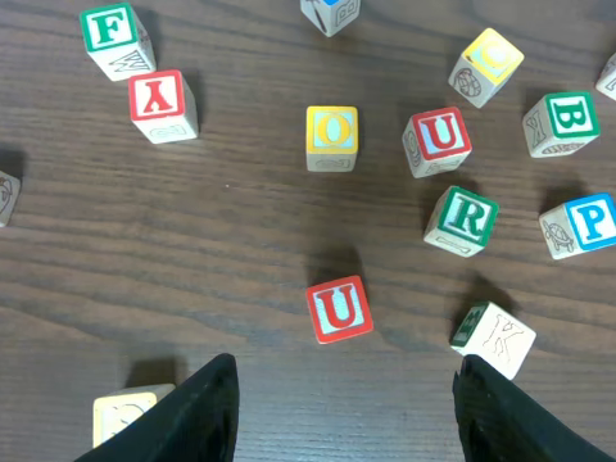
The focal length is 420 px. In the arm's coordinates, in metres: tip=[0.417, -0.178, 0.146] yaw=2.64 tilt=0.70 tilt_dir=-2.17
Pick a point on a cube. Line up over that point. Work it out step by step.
Cube: at (493, 335)
Spot straight below the gripper: (321, 351)
Gap right in the image ≈ 0.089 m
Gap up in the image ≈ 0.010 m
Image right, in the arm's axes = (cos(yaw), sin(yaw)) = (cos(2.64), sin(2.64)) = (-0.877, 0.481)
Image up, in the arm's axes = (-sin(yaw), cos(yaw)) = (-0.481, -0.877)
Move = gap right × image right + gap up × image up = 0.089 × (-0.877, 0.481) + 0.010 × (-0.481, -0.877) = (-0.083, 0.034) m
Target = tip + move = (0.417, -0.178) + (-0.083, 0.034) = (0.334, -0.144) m
Length of the move = √((-0.083)² + 0.034²) = 0.090 m
Lined up to begin with (within 0.02 m)? 0.090 ≥ 0.02, so no
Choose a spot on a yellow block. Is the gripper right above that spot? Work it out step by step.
Yellow block: at (331, 119)
Spot straight below the gripper: (321, 351)
Gap right in the image ≈ 0.001 m
Gap up in the image ≈ 0.128 m
Image right, in the arm's axes = (cos(yaw), sin(yaw)) = (cos(2.64), sin(2.64)) = (-0.877, 0.481)
Image up, in the arm's axes = (-sin(yaw), cos(yaw)) = (-0.481, -0.877)
Move = gap right × image right + gap up × image up = 0.001 × (-0.877, 0.481) + 0.128 × (-0.481, -0.877) = (-0.062, -0.112) m
Target = tip + move = (0.417, -0.178) + (-0.062, -0.112) = (0.355, -0.290) m
Length of the move = √((-0.062)² + (-0.112)²) = 0.128 m
Lined up (within 0.02 m)? 0.128 ≥ 0.02, so no
